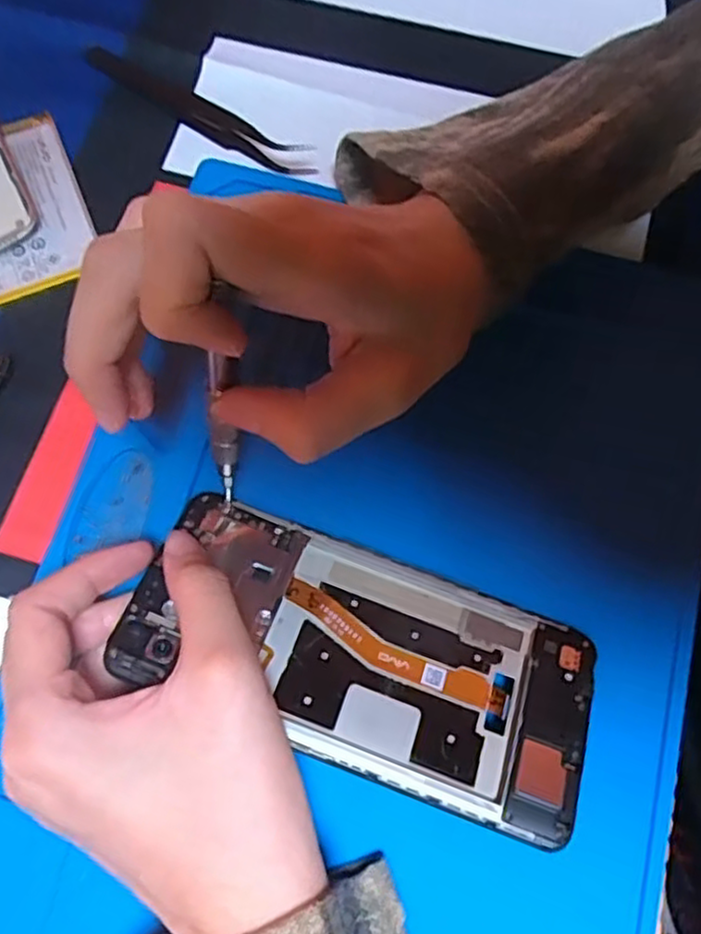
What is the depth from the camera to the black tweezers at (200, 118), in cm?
30.1
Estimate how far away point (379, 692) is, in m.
0.228
